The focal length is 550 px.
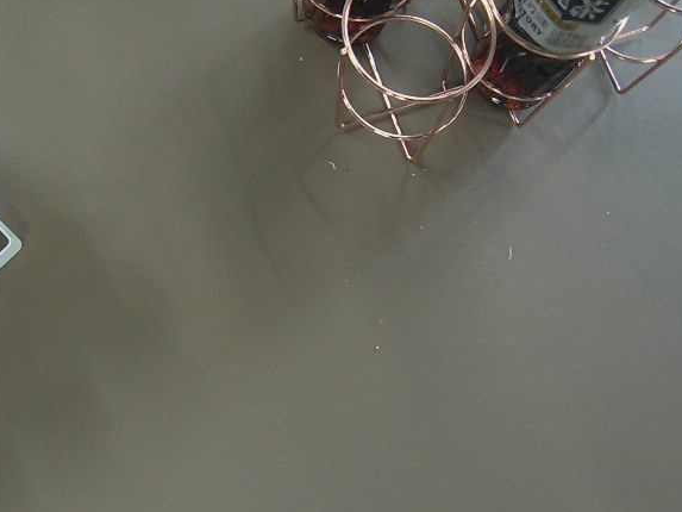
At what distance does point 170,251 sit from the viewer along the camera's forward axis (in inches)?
15.62

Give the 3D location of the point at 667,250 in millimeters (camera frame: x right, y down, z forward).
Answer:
(249, -4, 416)

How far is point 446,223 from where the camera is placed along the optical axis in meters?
0.410

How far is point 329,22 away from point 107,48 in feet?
0.544

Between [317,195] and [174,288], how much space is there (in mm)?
121

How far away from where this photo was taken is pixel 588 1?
0.273 metres

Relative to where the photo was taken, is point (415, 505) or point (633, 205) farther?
point (633, 205)

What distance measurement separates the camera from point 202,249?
0.398 metres

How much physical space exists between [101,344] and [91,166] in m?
0.128

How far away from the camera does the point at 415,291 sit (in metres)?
0.402

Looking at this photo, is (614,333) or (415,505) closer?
(415,505)

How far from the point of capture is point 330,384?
38.9cm

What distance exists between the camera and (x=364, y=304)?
398 millimetres

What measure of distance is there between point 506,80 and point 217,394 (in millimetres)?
292

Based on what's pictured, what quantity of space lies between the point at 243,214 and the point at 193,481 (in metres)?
0.187

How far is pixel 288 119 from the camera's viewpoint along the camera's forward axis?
1.363 feet

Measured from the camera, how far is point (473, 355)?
15.63 inches

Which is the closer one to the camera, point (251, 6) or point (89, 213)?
point (89, 213)

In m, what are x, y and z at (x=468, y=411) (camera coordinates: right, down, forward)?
(0.091, 0.111, 0.391)

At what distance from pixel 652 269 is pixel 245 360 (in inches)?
12.20

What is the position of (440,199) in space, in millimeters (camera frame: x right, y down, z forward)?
(75, -42, 413)
